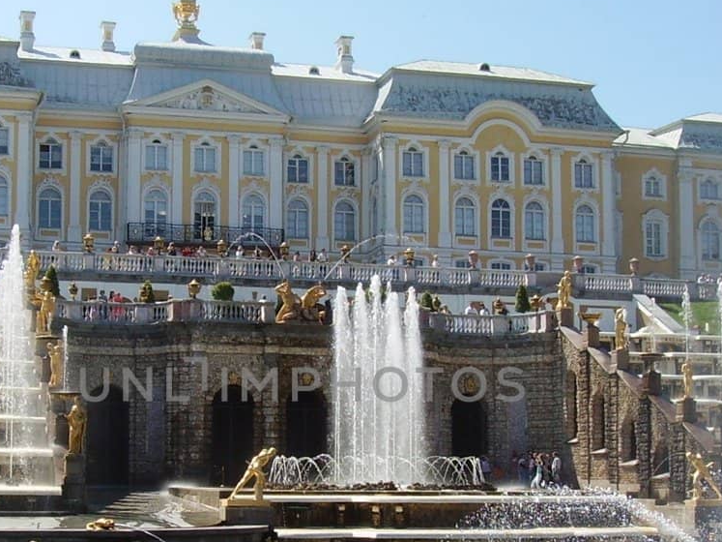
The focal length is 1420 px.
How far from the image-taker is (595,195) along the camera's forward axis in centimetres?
6910

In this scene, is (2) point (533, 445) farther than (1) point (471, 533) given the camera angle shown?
Yes

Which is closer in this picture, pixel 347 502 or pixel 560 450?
pixel 347 502

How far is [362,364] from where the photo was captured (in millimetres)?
40487

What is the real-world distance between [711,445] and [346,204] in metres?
37.0

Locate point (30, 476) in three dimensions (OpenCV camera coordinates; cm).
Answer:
(-719, 445, 3034)

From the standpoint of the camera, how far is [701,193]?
242 ft

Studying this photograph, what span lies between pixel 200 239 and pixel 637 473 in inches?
1246

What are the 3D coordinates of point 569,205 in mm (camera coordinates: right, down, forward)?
(9947, -3076, 68689)

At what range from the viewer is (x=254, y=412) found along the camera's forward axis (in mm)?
39656

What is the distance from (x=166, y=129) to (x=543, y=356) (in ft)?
92.6

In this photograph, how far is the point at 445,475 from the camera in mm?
40130

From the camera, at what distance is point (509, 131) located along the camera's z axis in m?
68.3

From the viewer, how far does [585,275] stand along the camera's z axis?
178 ft

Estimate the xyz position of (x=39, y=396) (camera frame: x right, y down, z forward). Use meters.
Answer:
(-7.70, 2.98, 33.53)

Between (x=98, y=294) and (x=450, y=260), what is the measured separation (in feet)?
72.5

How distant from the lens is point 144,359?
39.5m

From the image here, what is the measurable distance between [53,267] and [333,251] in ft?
77.7

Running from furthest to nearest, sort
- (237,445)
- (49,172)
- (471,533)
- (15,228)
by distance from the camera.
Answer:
(49,172) > (15,228) > (237,445) > (471,533)

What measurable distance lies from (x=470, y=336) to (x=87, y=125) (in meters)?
29.1

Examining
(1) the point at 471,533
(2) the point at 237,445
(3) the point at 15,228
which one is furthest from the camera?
(3) the point at 15,228

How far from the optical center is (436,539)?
88.0ft

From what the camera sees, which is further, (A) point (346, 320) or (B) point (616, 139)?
(B) point (616, 139)
